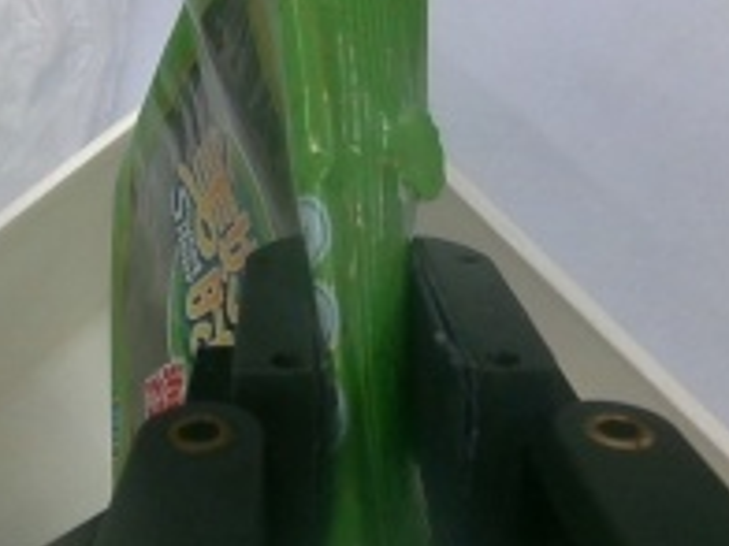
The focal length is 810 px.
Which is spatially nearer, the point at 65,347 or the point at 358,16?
the point at 358,16

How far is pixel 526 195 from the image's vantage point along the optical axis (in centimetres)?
29.4

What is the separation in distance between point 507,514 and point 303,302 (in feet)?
0.097

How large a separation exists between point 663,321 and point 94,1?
255 millimetres

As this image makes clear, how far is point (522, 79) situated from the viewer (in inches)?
12.12

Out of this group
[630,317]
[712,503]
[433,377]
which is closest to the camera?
[712,503]

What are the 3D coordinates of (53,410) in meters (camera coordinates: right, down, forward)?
(-0.110, 0.049, 0.279)

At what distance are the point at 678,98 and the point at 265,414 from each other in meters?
0.268

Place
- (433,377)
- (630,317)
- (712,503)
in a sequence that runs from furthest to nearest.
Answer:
1. (630,317)
2. (433,377)
3. (712,503)

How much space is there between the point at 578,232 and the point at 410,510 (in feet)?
0.690

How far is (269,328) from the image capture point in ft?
0.271

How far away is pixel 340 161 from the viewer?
0.089 m

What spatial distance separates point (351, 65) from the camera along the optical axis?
91mm

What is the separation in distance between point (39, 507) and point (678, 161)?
25.3cm

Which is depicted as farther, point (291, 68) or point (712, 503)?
point (291, 68)

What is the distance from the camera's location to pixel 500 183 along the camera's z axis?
0.296 meters

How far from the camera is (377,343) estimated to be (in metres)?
0.092

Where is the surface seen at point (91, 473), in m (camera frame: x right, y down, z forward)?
(-0.094, 0.069, 0.272)

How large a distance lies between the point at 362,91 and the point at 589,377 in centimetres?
14.6

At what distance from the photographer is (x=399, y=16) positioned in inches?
3.86

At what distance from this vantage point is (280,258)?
0.096 m

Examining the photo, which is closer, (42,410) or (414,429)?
(414,429)

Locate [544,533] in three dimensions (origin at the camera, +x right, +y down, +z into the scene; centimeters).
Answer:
(1.5, 2.2, 7.1)
